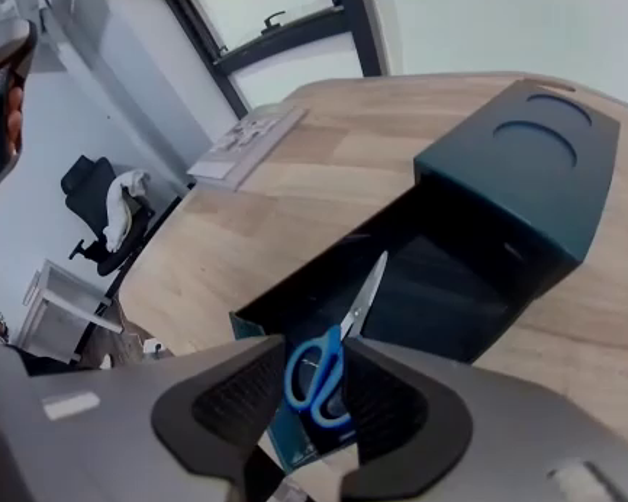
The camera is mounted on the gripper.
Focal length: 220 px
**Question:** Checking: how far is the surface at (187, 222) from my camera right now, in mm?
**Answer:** 388 mm.

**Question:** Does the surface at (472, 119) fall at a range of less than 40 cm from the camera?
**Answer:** Yes.

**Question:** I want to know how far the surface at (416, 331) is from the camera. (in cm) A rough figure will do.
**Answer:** 16 cm.

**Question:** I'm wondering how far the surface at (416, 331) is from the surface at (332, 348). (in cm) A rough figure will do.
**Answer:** 7 cm.

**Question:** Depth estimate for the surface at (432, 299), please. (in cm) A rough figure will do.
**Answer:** 17 cm.

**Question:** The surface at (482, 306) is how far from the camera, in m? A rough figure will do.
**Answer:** 0.15 m.

